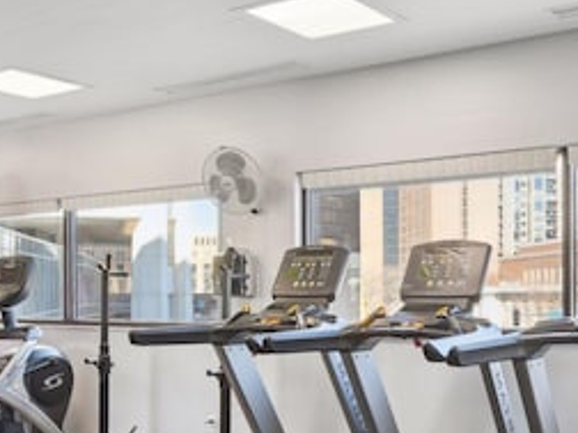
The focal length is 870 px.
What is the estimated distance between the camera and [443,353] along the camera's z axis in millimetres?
3442

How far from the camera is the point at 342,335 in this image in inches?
179

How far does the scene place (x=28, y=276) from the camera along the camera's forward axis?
6.83 m

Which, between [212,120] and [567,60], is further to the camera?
[212,120]

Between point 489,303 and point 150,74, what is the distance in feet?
8.92

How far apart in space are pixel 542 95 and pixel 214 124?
8.47ft

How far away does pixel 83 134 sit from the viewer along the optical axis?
7477 millimetres

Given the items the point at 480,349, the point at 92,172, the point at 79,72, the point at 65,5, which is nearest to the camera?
the point at 480,349

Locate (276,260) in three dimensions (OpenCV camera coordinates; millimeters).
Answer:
(-84, 316, 6178)

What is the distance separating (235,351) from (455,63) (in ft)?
7.24

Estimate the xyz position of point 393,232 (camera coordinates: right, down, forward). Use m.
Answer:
(0.70, 0.11, 5.80)

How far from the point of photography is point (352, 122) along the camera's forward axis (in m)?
5.80

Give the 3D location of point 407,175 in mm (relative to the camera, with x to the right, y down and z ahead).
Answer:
(750, -254, 5484)

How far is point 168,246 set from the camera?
7025 millimetres

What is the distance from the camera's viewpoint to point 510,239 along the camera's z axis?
516cm

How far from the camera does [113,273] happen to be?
23.6 feet

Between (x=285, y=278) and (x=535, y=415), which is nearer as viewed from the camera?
(x=535, y=415)

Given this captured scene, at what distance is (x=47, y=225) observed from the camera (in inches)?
309

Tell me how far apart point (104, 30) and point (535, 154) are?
2.53 metres

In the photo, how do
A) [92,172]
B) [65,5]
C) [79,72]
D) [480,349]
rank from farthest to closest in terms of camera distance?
1. [92,172]
2. [79,72]
3. [65,5]
4. [480,349]

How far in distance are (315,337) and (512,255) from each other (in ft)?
4.68

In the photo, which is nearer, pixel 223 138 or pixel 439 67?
pixel 439 67

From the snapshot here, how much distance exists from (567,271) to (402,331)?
3.89 ft
